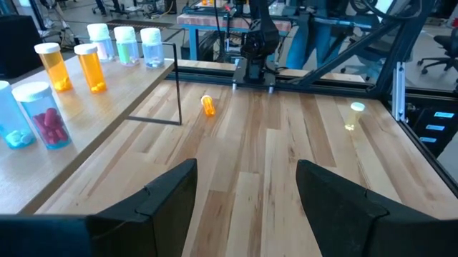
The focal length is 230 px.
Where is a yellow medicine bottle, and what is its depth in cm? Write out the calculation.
Pixel: (86, 49)
Edge pixels: (84, 43), (95, 92)
Size in pixels = √((95 - 84)² + (92 - 43)²) = 50 px
Physical size ≈ 6.6 cm
Distance = focal length · physical size / size in pixels = 230 · 6.6 / 50 = 30.4 cm
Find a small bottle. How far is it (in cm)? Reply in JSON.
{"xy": [46, 49], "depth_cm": 29.9}
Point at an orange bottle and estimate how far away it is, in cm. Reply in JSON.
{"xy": [205, 100], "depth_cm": 58.3}
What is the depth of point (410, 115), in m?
0.663
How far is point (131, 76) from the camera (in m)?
0.380
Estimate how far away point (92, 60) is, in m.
0.309
